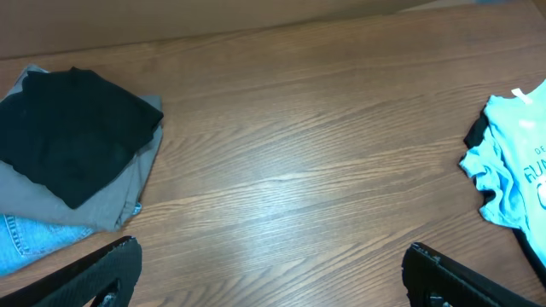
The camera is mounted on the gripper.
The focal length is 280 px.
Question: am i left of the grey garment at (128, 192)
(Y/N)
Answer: N.

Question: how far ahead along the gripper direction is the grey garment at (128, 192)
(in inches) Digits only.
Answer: 12.3

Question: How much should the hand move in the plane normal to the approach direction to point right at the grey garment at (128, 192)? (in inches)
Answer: left by 9.6, then down by 7.3

